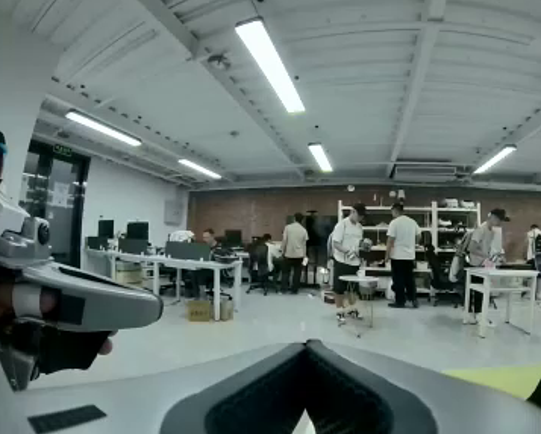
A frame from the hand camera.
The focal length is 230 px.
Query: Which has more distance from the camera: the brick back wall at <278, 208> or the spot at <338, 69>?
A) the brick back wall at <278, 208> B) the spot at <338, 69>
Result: A) the brick back wall at <278, 208>
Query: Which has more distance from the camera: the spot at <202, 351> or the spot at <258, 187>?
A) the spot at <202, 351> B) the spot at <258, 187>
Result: B) the spot at <258, 187>
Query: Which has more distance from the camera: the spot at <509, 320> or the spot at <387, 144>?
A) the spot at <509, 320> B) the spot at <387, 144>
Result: B) the spot at <387, 144>
